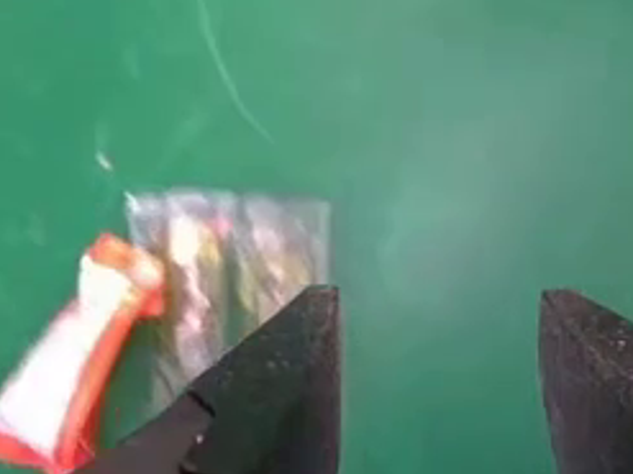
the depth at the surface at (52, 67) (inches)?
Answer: Approximately 11.4 inches.
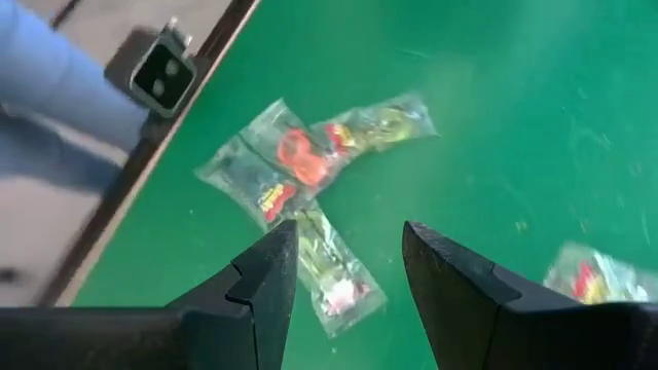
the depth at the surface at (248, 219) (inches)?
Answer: Approximately 8.6 inches.
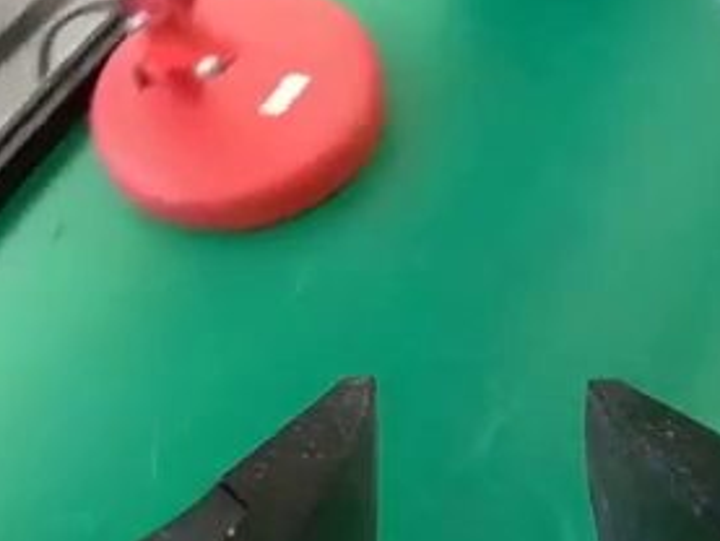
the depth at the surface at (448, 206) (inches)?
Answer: Approximately 15.7 inches.
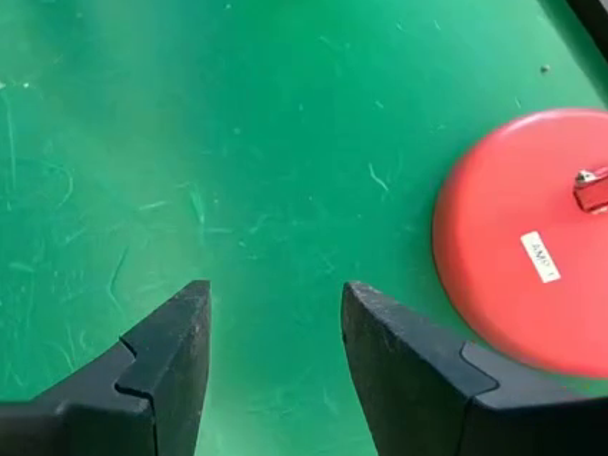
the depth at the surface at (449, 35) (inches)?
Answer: Approximately 12.4 inches.
